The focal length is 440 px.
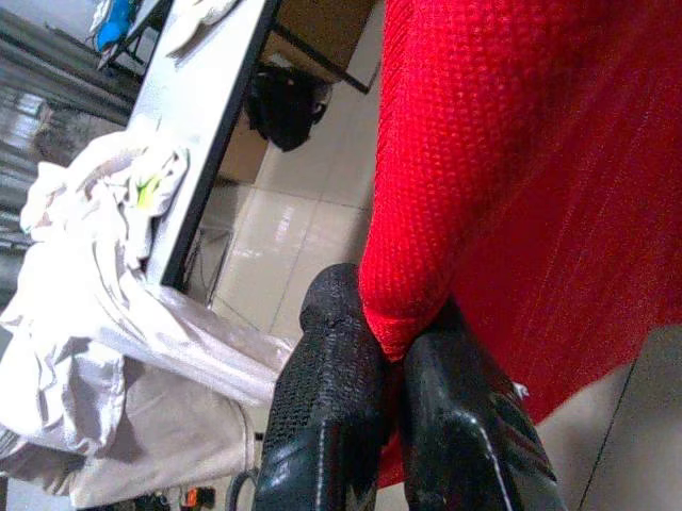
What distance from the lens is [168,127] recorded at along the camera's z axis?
0.765m

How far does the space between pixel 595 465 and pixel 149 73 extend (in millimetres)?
1256

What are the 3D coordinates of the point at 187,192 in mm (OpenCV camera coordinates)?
(-213, -90, 583)

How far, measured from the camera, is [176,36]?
32.35 inches

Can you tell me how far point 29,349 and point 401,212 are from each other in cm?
61.7

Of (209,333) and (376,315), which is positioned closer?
(376,315)

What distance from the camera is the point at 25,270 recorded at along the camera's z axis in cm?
61.4

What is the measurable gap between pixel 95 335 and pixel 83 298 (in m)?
0.049

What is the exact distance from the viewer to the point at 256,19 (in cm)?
58.0

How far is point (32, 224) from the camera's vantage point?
0.653m

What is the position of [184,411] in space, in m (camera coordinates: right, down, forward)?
(-0.217, 0.209, 0.587)

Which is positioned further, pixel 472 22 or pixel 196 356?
pixel 196 356

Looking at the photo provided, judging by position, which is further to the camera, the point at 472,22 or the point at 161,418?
the point at 161,418

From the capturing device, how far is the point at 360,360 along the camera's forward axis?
63 millimetres

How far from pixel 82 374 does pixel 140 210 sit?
241 mm

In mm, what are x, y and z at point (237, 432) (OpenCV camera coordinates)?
(-155, 253, 624)

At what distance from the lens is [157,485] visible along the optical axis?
580 mm

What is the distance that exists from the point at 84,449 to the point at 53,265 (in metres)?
0.239

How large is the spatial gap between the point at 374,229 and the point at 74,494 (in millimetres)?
671

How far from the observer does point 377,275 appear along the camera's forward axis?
0.203 feet

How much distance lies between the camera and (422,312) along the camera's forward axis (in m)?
0.064
